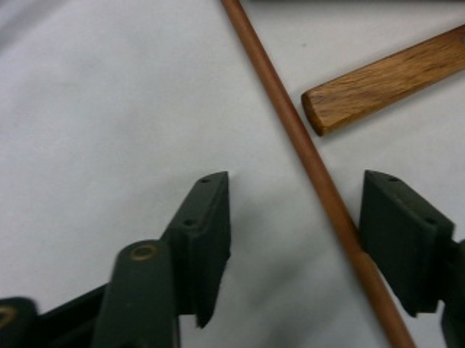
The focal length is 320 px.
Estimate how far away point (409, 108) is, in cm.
11.6
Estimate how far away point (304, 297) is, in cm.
10.8
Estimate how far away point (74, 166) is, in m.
0.11
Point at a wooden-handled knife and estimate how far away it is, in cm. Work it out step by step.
Pixel: (356, 94)
Edge pixels: (434, 38), (450, 74)
Size in the image = sqrt((450 - 434)**2 + (74 - 38)**2) = 39 px
Actual size ~ 1.4 cm
Distance = focal length * actual size / size in the image = 320 * 1.4 / 39 = 11.5 cm
